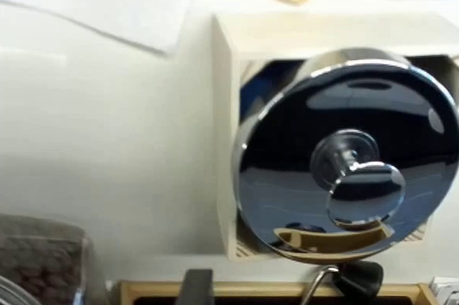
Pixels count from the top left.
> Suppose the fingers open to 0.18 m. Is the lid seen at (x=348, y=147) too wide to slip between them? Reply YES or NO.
NO.
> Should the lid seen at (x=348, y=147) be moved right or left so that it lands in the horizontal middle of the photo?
Left.
